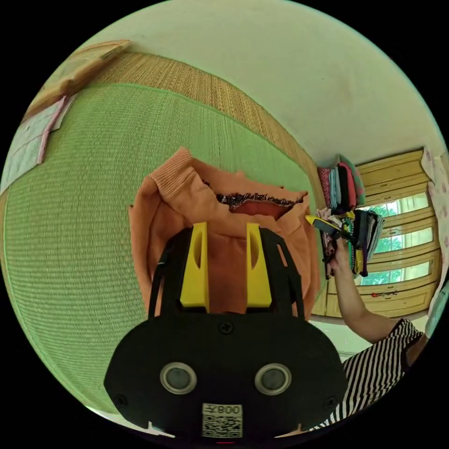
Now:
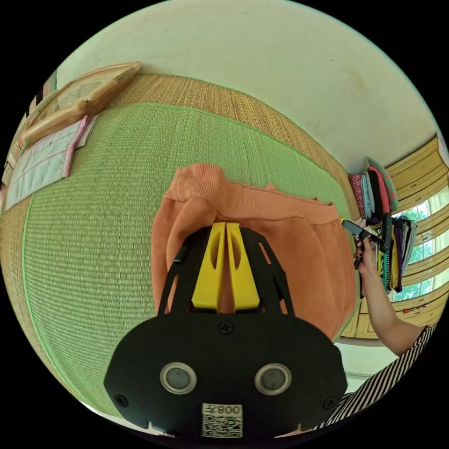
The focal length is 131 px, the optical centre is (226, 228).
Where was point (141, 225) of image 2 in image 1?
[114, 209]
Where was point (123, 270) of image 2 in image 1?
[99, 255]
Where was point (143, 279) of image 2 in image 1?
[119, 262]
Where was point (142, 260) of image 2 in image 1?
[117, 244]
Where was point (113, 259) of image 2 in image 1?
[89, 245]
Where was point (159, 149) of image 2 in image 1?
[133, 132]
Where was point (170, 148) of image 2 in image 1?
[144, 131]
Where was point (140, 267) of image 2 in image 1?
[115, 251]
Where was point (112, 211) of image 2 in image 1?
[86, 196]
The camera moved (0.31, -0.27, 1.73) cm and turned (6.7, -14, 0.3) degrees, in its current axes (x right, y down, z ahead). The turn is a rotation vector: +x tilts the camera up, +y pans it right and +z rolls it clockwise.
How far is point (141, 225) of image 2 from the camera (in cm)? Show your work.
Same point in image 1: (114, 209)
Lens distortion: too large to triangulate
Depth ≈ 17.5 cm
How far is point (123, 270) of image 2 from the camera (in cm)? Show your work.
Same point in image 1: (99, 255)
Lens distortion: too large to triangulate
Depth ≈ 14.6 cm
